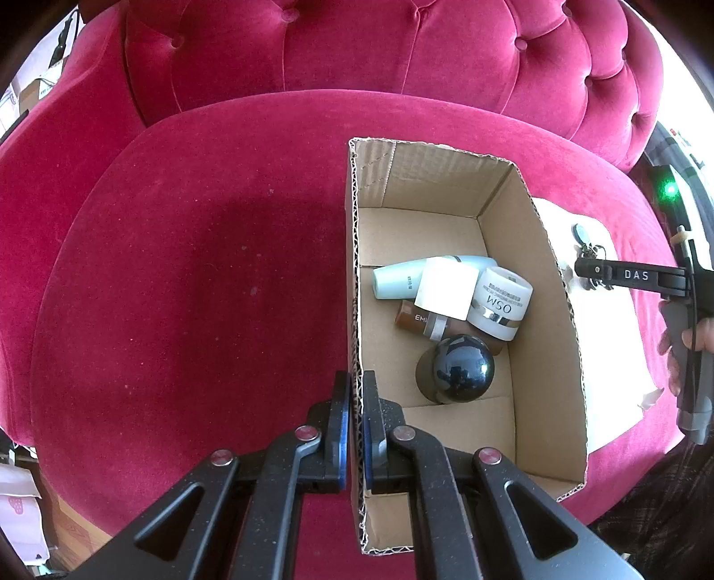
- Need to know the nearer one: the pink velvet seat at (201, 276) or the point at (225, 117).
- the pink velvet seat at (201, 276)
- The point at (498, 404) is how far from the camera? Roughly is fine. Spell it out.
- sixteen centimetres
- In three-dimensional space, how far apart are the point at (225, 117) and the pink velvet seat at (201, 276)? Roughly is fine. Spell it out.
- twenty-five centimetres
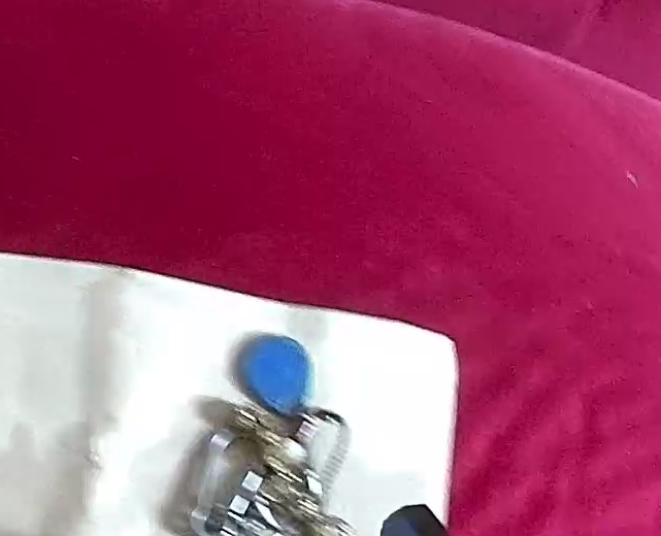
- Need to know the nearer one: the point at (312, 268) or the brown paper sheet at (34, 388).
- the brown paper sheet at (34, 388)
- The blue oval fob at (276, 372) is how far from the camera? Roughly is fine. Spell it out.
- twenty-five centimetres
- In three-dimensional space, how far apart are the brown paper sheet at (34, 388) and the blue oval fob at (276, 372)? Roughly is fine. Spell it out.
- ten centimetres
